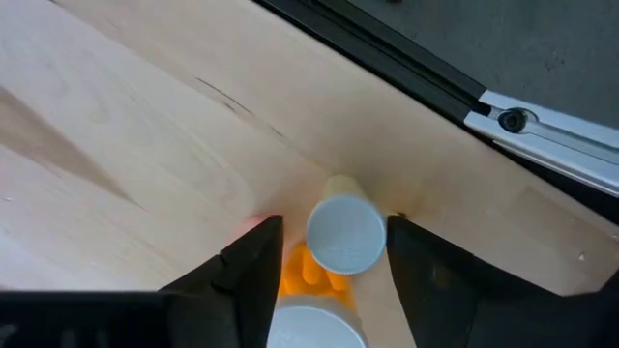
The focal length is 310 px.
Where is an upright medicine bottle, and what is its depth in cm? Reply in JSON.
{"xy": [345, 232], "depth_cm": 10.7}
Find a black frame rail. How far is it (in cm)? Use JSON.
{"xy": [406, 68], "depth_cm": 15.4}
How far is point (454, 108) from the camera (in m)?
0.154
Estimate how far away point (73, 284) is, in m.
0.185
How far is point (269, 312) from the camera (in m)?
0.085
